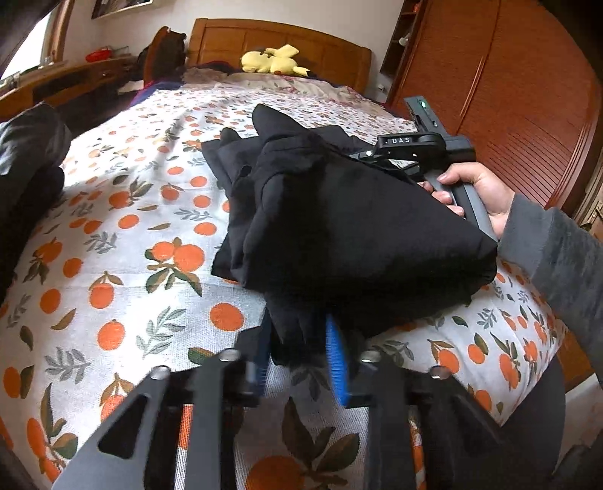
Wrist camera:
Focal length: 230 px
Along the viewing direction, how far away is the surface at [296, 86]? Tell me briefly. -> From where the picture was taken, the surface at [296, 86] is about 117.9 centimeters away.
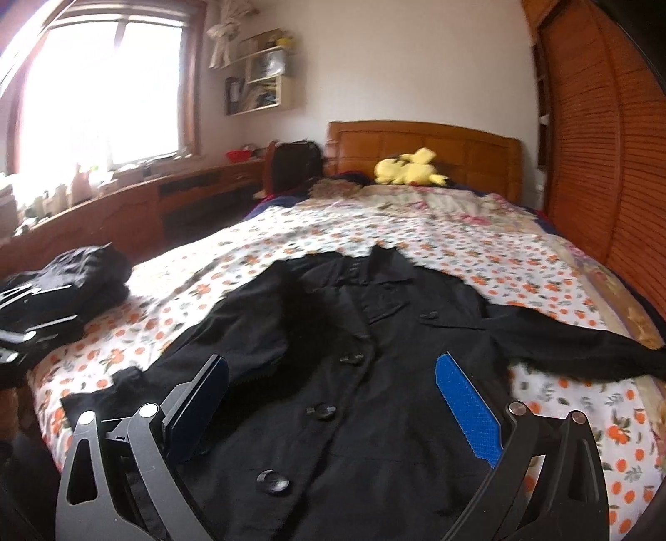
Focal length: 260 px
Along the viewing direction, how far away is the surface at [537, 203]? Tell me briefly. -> From where the picture was taken, the surface at [537, 203] is about 142.7 centimeters away.
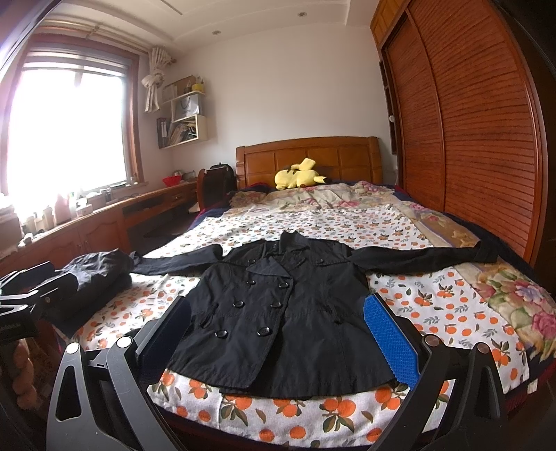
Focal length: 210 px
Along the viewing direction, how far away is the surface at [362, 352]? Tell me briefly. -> From where the picture was taken, the surface at [362, 352] is about 27.9 centimeters away.
